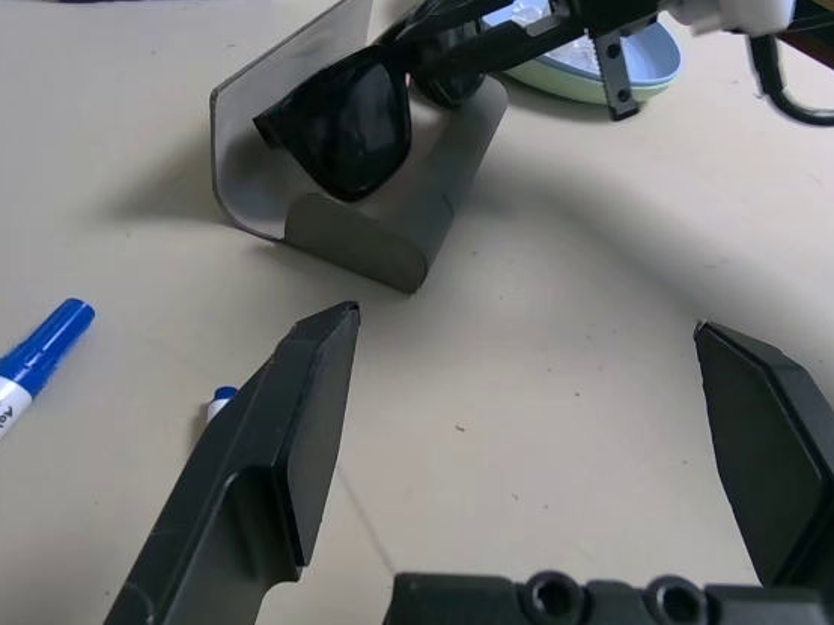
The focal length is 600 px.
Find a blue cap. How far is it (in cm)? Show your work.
Location: (35, 359)
Edges: (13, 380), (88, 305)
Apparent size = √((88 - 13)² + (380 - 305)²) = 106 px
Real size ≈ 3.1 cm
Depth = focal length × real size / apparent size = 600 × 3.1 / 106 = 17.5 cm
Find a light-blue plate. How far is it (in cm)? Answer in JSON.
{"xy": [568, 73], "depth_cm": 36.9}
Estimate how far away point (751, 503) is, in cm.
9.7
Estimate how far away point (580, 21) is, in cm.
25.3
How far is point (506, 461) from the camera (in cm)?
20.5
